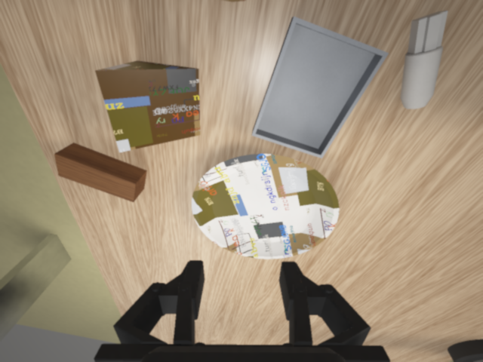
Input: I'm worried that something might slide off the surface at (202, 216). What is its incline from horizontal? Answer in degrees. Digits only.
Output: 35
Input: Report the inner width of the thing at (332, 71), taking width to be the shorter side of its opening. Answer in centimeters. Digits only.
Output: 5
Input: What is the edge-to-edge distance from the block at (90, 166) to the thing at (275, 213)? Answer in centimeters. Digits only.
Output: 5
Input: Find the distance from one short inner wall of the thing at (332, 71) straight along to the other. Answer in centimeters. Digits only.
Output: 6
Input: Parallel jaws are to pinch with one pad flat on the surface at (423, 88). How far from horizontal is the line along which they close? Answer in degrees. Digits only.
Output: 86
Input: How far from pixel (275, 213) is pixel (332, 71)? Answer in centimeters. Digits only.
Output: 13
